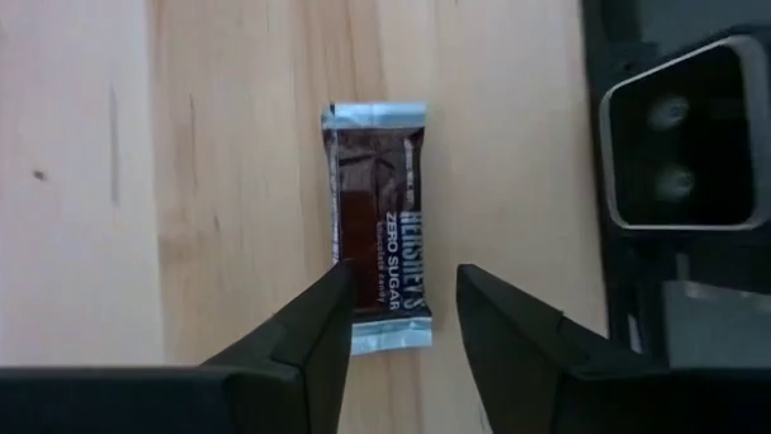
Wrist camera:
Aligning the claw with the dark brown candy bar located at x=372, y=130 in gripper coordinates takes 1 cm left and 4 cm up.
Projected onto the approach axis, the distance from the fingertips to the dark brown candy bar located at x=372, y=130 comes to 3 cm.
